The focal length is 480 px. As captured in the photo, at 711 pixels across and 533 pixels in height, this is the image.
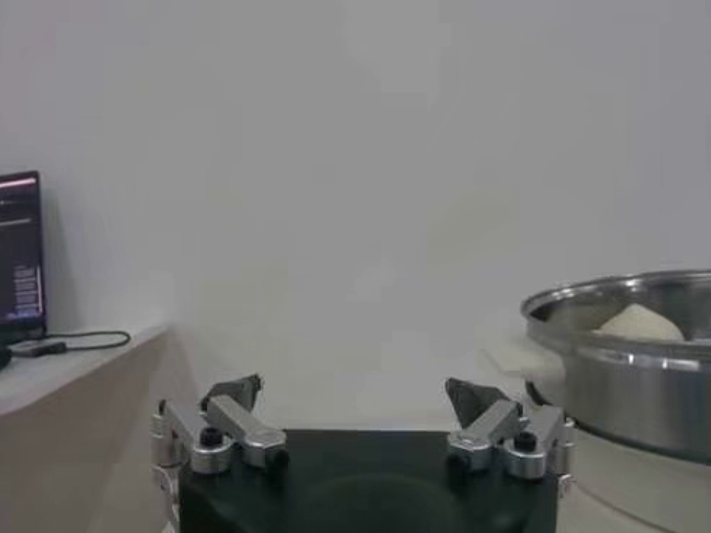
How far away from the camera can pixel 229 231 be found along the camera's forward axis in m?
0.742

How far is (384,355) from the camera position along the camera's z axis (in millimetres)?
739

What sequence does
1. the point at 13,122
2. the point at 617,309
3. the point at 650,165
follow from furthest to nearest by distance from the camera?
the point at 13,122, the point at 650,165, the point at 617,309

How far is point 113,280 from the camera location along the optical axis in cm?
75.8

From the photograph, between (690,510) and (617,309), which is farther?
(617,309)

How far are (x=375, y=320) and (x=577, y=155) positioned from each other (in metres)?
0.381

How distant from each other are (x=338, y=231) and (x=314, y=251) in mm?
47

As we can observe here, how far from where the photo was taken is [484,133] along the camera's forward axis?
70.9 cm

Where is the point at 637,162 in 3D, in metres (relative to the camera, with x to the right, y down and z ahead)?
(0.404, -0.148, 0.695)

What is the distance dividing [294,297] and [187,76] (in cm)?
38.5

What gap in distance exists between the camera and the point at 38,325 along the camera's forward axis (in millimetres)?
717

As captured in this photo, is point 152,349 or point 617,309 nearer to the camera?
point 617,309

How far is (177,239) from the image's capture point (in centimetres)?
74.8

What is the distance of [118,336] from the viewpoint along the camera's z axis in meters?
0.626

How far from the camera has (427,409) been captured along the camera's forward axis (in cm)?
74.0

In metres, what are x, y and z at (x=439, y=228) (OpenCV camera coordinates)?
(0.125, -0.057, 0.721)

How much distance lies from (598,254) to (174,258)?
64.6 cm

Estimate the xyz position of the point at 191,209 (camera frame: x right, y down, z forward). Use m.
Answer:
(-0.259, -0.090, 0.744)

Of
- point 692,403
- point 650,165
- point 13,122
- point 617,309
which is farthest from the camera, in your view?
point 13,122

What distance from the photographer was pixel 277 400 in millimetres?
755

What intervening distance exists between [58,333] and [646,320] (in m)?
0.768

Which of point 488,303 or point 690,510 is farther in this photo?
point 488,303

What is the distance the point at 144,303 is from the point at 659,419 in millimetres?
702
